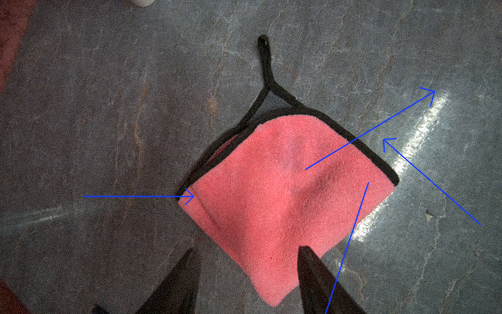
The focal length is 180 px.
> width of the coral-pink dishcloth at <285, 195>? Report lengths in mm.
162 millimeters
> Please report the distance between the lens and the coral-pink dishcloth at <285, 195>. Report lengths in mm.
182 millimeters
